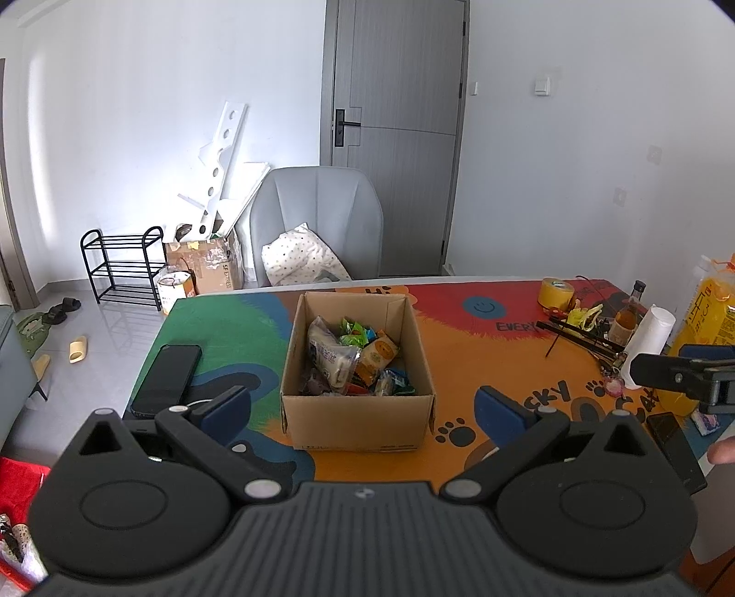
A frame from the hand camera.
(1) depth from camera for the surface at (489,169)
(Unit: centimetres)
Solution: About 164.5cm.
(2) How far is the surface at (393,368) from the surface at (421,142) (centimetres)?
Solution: About 186.4cm.
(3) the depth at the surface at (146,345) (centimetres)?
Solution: About 162.4cm.
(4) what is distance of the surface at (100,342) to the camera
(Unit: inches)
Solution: About 62.5in.
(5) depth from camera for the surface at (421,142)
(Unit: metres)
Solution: About 1.926m.
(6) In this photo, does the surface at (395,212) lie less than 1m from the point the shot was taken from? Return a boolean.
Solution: False
